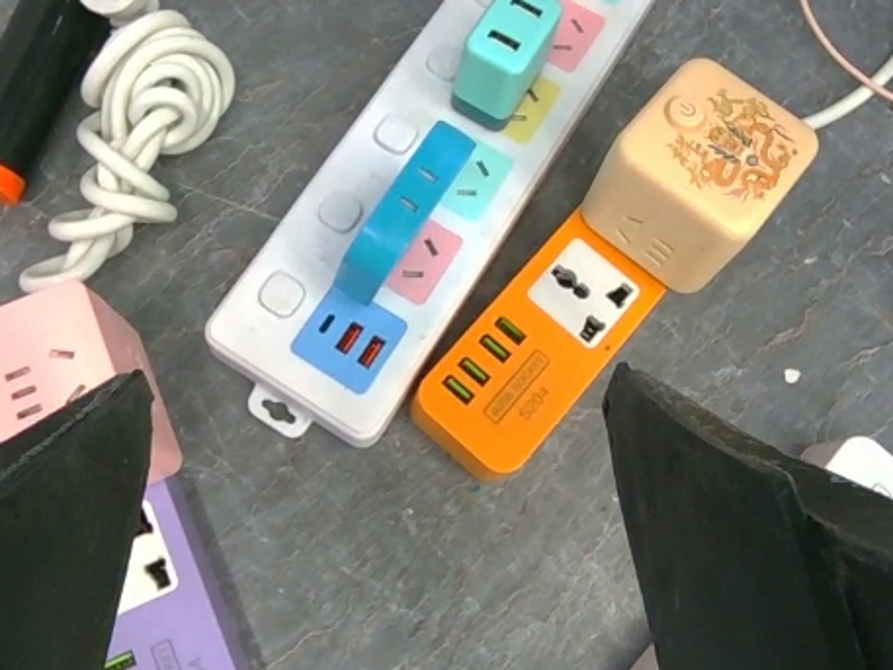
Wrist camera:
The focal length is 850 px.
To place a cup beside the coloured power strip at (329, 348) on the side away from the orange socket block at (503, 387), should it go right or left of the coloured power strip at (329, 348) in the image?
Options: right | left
left
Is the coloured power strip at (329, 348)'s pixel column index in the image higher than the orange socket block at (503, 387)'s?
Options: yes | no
no
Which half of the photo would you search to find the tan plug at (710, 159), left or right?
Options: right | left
right
